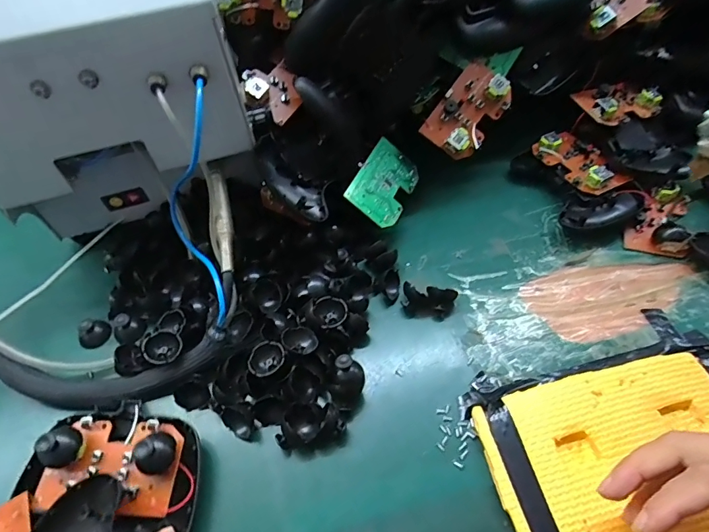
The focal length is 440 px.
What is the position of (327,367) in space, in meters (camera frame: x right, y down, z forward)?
(-0.020, 0.077, 0.328)

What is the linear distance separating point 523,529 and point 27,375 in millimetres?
376

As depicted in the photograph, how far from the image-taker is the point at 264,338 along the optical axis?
0.339m

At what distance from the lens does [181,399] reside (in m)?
0.331

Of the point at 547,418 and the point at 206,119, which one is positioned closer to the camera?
the point at 547,418

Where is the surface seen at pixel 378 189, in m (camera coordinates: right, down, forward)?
(0.023, -0.073, 0.415)

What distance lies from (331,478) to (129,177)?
32.4 cm

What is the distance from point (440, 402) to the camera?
328 millimetres

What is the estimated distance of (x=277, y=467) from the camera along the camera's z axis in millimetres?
307

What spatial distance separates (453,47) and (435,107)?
0.202 ft

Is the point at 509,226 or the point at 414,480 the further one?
the point at 509,226

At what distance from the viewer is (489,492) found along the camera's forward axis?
0.287 m

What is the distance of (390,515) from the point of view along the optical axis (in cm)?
28.6

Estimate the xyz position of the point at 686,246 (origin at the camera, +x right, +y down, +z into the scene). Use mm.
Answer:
(294, -17, 385)

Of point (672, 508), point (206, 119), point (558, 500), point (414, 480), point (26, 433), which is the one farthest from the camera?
point (26, 433)

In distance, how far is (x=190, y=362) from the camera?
34.0 cm

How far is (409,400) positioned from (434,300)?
0.295 ft

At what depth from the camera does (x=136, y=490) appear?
284 mm

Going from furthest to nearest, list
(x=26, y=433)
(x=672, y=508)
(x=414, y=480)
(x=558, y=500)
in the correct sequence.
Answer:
(x=26, y=433) > (x=414, y=480) > (x=558, y=500) > (x=672, y=508)

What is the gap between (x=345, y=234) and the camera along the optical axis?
41.3cm

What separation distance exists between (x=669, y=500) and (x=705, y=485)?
0.018 m

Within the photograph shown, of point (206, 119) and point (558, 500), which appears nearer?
point (558, 500)

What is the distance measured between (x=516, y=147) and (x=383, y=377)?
29.2 centimetres
